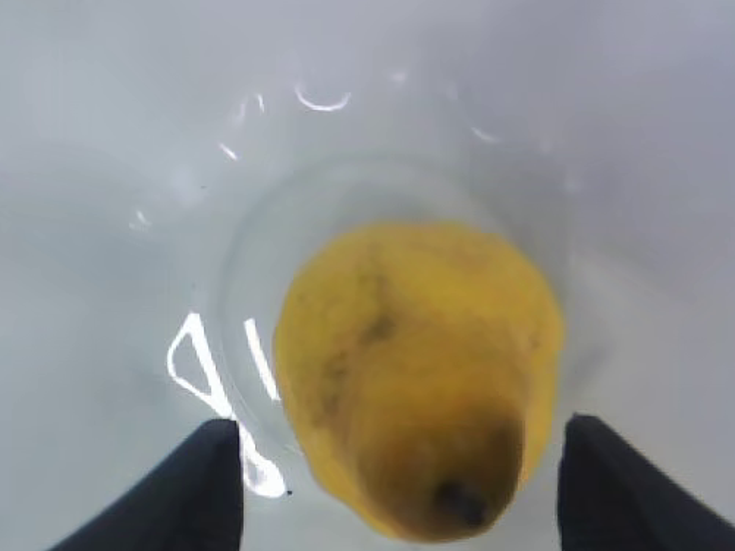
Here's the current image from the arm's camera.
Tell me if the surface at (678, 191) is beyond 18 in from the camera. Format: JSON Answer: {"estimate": false}
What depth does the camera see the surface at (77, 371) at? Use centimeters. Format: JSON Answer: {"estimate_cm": 19.7}
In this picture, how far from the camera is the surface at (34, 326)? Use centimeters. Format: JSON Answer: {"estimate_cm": 18.8}
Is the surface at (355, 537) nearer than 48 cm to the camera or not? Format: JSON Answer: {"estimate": true}
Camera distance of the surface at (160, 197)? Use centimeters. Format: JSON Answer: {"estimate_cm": 20.3}
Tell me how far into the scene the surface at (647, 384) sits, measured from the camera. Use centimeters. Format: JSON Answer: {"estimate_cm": 20.2}
